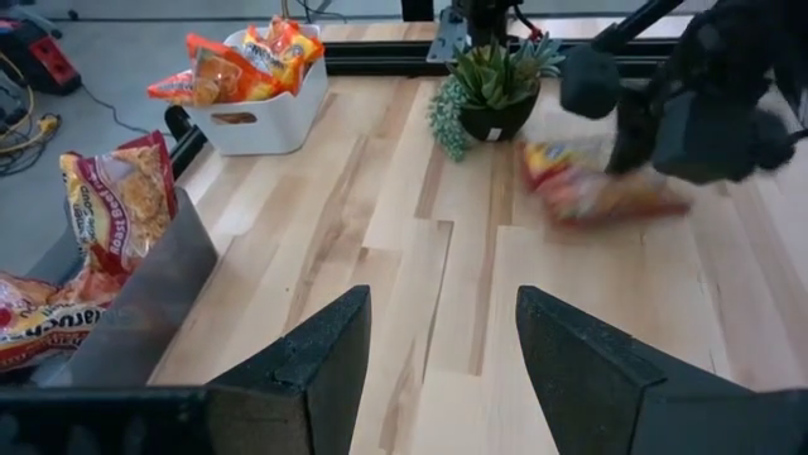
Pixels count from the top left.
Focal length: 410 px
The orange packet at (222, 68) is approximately 57 mm in width.
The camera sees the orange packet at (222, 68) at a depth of 441 mm.
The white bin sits 499 mm from the camera.
